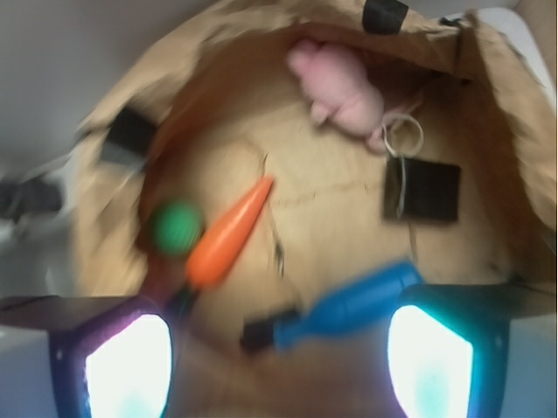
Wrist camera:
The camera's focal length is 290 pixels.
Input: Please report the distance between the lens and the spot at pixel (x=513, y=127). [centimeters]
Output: Somewhere near 11.2 centimeters.
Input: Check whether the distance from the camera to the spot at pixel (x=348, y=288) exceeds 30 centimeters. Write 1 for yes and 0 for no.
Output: 0
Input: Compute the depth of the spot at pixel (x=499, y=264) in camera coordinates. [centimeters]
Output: Roughly 19.2 centimeters.
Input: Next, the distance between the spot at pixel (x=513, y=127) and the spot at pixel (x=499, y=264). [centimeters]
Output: That's roughly 12.3 centimeters.
